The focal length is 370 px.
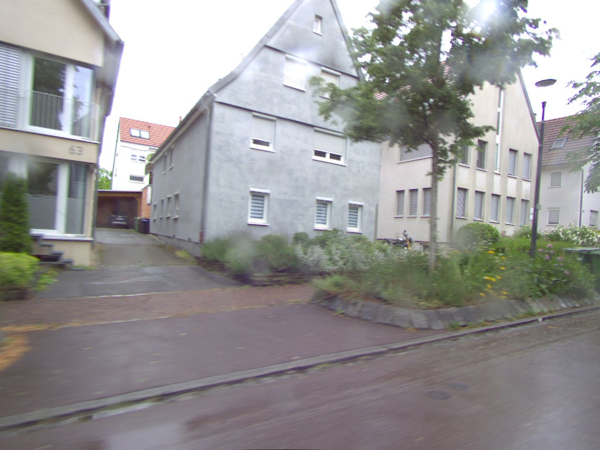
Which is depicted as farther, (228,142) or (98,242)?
(98,242)

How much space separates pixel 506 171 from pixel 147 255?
21.1 metres

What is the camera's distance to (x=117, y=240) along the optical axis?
17990 mm

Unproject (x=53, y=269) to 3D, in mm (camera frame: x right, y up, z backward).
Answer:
(-6141, -1059, -8930)

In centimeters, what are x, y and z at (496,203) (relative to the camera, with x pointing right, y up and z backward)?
(1154, 124, -2231)

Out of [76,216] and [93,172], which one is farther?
[93,172]

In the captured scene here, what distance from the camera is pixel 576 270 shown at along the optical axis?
866 centimetres

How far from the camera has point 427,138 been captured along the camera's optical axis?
8150mm

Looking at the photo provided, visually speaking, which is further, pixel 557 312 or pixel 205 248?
pixel 205 248

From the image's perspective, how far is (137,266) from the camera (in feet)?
34.8

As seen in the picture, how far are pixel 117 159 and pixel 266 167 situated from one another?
108ft

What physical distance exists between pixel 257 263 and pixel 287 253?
80cm

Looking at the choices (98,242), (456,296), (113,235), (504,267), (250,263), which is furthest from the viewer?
(113,235)

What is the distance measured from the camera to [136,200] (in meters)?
34.7

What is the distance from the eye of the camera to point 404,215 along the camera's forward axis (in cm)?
2221

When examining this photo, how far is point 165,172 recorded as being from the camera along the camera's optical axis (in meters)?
20.0

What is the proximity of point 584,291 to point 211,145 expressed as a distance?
1082 centimetres

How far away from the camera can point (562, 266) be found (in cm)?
829

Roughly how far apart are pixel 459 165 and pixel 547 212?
42.4 ft

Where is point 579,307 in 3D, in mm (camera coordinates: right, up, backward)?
(5724, -1621, -7829)

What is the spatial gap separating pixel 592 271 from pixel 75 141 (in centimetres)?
1333

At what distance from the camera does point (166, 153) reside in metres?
20.4

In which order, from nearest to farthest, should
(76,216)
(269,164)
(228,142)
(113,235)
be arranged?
(76,216) → (228,142) → (269,164) → (113,235)
